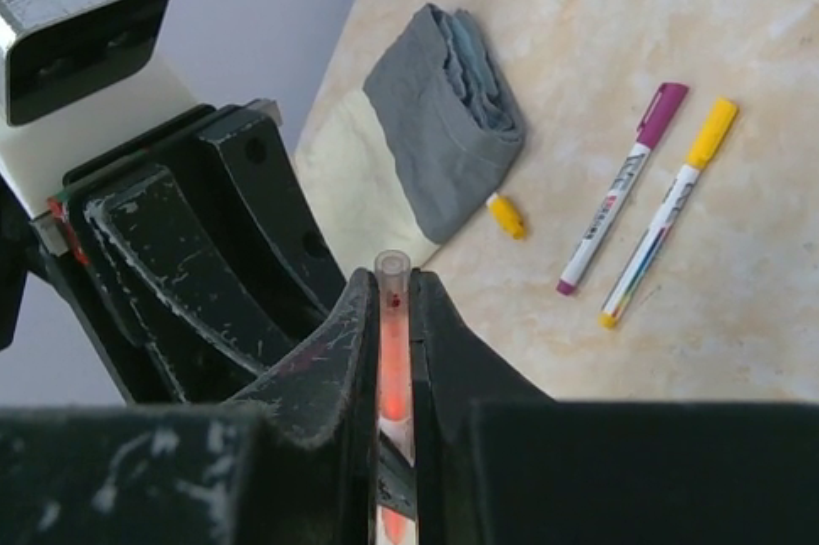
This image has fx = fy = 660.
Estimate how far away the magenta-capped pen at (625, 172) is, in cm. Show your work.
True size ≈ 13.9 cm
Edge pixels: (559, 290), (676, 83)
Size in pixels = √((676 - 559)² + (290 - 83)²) = 238 px
Depth = focal length × true size / size in pixels = 660 × 13.9 / 238 = 38.5 cm
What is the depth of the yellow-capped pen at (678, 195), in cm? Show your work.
True size ≈ 13.8 cm
Edge pixels: (606, 326), (730, 101)
Size in pixels = √((730 - 606)² + (326 - 101)²) = 257 px
Depth = focal length × true size / size in pixels = 660 × 13.8 / 257 = 35.4 cm
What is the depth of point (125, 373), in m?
0.20
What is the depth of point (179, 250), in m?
0.17
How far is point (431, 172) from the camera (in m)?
0.50
